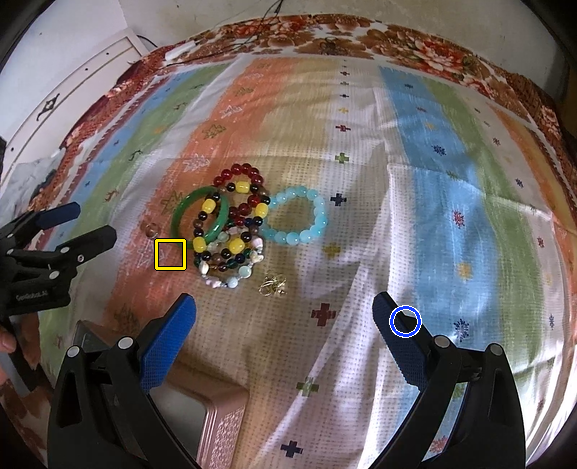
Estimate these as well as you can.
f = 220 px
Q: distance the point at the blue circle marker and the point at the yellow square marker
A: 21.5 cm
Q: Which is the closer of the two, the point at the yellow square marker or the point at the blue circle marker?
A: the point at the blue circle marker
